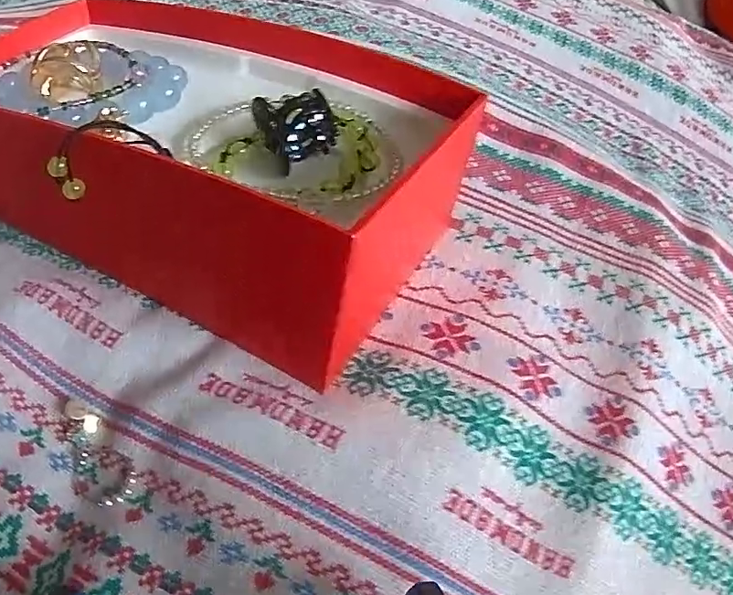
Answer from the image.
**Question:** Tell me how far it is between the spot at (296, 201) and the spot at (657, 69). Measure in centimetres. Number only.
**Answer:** 32.8

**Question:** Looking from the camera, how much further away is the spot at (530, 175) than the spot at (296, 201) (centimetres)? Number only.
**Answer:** 8.8

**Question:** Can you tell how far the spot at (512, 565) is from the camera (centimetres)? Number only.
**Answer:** 13.0

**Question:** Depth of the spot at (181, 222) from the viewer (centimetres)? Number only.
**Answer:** 13.2

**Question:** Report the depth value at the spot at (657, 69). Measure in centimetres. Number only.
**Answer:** 33.8

